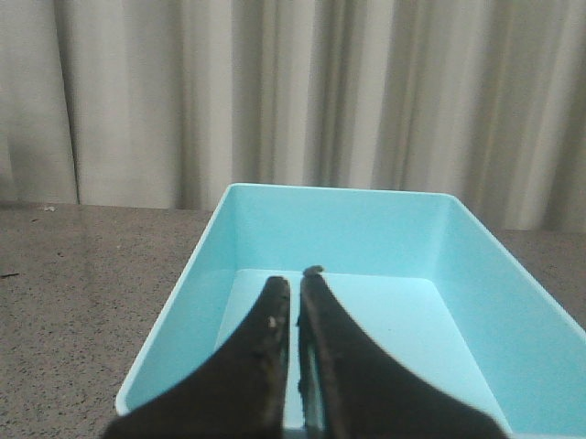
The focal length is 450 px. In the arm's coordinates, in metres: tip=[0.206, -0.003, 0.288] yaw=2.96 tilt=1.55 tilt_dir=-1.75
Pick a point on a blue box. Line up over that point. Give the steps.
Blue box: at (422, 276)
Where the gripper would land: below the image
Offset right in the image ≈ 0.167 m
Offset up in the image ≈ 0.337 m
Image right, in the arm's axes = (cos(yaw), sin(yaw)) = (cos(2.96), sin(2.96)) = (-0.984, 0.181)
Image up, in the arm's axes = (-sin(yaw), cos(yaw)) = (-0.181, -0.984)
Move = offset right × image right + offset up × image up = 0.167 × (-0.984, 0.181) + 0.337 × (-0.181, -0.984) = (-0.225, -0.301) m
Goal = tip + move = (0.206, -0.003) + (-0.225, -0.301) = (-0.019, -0.304) m
Distance to move = √((-0.225)² + (-0.301)²) = 0.376 m
Lined up before moving (within 0.02 m)? 0.376 ≥ 0.02, so no
